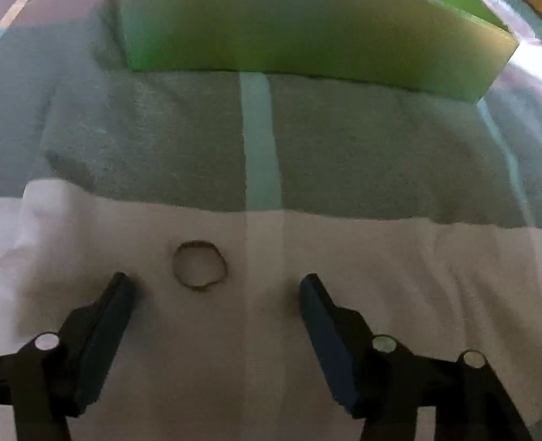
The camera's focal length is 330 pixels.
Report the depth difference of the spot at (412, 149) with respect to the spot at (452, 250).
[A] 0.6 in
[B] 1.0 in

[B] 1.0 in

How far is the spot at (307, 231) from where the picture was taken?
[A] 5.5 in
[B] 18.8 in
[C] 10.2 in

[A] 5.5 in

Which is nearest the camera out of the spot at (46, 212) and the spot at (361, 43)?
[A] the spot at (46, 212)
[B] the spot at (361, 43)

[A] the spot at (46, 212)

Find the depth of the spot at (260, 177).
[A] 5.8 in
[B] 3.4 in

[A] 5.8 in

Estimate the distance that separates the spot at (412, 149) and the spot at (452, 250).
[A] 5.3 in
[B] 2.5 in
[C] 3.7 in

[B] 2.5 in

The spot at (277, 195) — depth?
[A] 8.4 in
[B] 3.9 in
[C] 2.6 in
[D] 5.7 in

[D] 5.7 in

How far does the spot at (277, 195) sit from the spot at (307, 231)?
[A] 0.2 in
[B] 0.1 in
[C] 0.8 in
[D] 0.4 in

[C] 0.8 in

